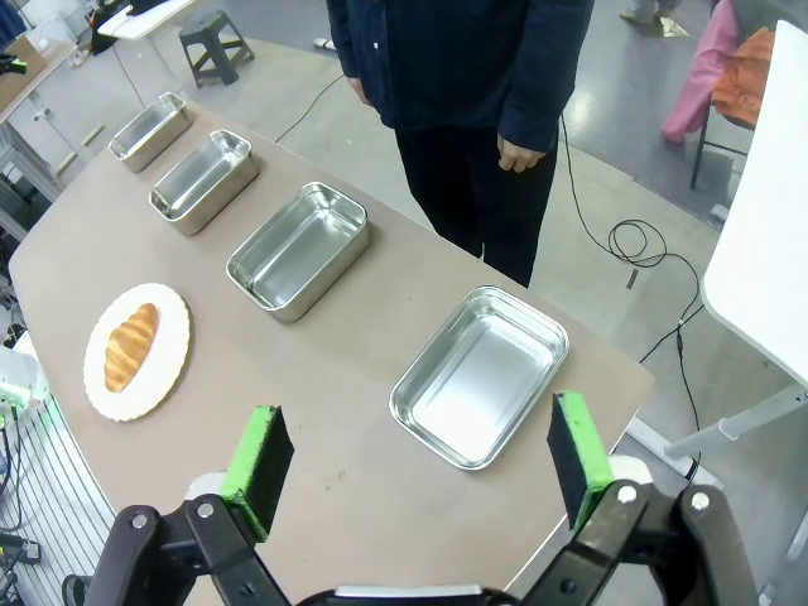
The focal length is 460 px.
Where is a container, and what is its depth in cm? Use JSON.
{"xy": [475, 381], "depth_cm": 50.4}
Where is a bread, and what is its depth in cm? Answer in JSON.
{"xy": [128, 347], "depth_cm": 57.6}
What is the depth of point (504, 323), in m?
0.52
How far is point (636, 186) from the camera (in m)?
1.59
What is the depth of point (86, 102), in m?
2.79
